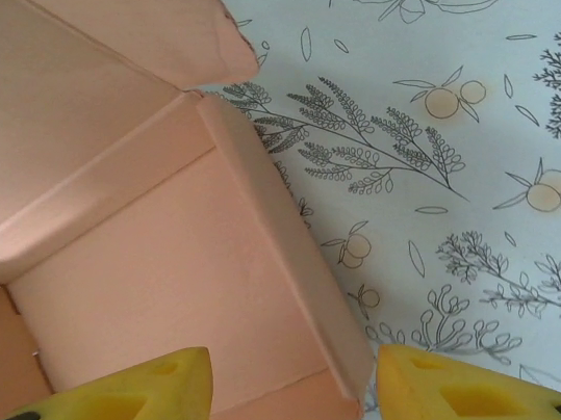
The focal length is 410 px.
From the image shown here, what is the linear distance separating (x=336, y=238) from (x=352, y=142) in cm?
3.7

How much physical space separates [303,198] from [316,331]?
0.060m

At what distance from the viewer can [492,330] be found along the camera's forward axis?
0.143 meters

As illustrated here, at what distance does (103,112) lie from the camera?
116 mm

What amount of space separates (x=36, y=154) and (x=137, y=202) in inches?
2.40

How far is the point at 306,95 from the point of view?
158 mm

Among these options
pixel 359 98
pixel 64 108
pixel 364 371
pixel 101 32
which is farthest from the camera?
pixel 359 98

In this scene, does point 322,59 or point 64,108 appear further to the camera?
point 322,59

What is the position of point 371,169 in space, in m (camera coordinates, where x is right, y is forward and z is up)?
(0.034, 0.152, 0.015)

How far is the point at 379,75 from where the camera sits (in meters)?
0.150

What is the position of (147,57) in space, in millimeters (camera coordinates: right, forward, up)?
(-32, 99, 37)

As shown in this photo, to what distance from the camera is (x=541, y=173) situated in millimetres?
137

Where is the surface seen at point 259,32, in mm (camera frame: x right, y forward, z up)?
(-8, 162, 71)

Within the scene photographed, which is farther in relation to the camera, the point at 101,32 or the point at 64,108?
the point at 64,108

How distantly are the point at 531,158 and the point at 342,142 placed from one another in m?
0.066

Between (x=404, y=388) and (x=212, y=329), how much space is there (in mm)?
113

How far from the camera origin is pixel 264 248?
16.5 centimetres

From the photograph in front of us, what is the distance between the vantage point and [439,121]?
0.145m

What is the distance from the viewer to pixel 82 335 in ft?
0.623

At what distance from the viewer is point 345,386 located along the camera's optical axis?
11.2 cm

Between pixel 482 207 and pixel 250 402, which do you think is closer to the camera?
pixel 482 207

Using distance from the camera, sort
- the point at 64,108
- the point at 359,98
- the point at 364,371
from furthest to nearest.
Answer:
the point at 359,98 → the point at 364,371 → the point at 64,108

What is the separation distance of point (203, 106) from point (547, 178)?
11.8 cm
